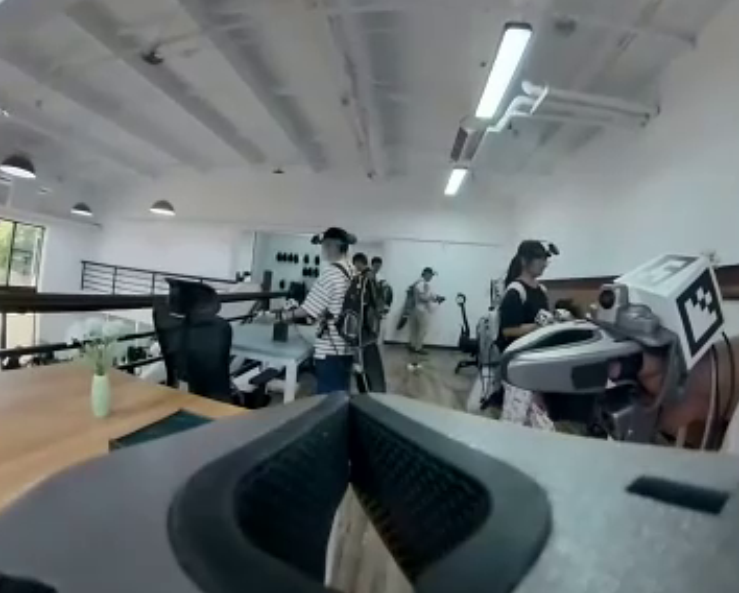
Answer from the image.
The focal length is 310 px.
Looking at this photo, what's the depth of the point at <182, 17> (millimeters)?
2041mm
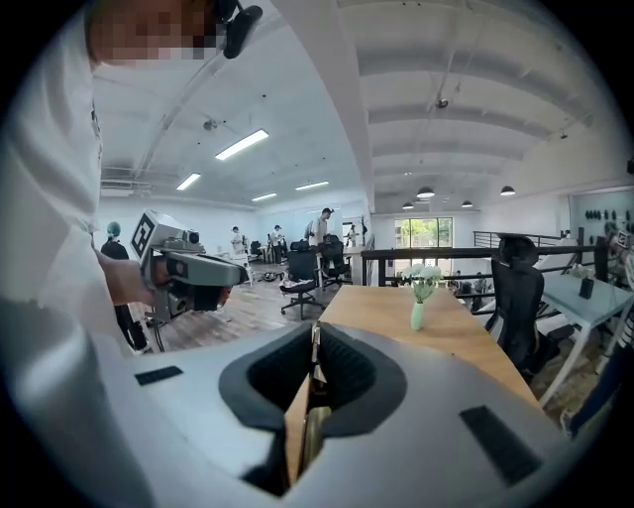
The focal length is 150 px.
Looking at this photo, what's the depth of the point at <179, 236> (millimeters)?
197mm
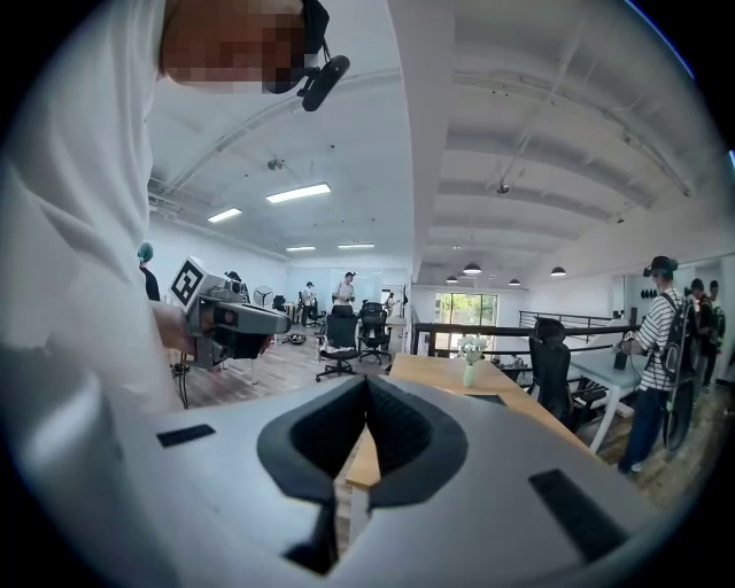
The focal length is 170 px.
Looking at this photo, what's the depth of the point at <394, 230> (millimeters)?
5577mm
